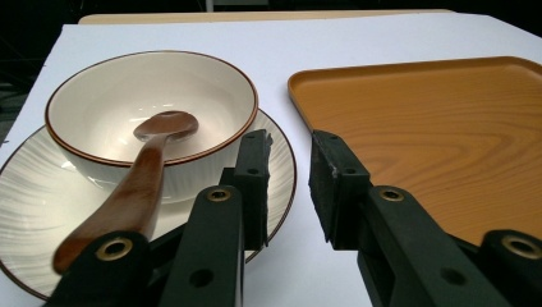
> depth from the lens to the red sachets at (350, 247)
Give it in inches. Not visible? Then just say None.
None
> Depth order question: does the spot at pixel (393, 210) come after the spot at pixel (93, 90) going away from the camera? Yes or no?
no
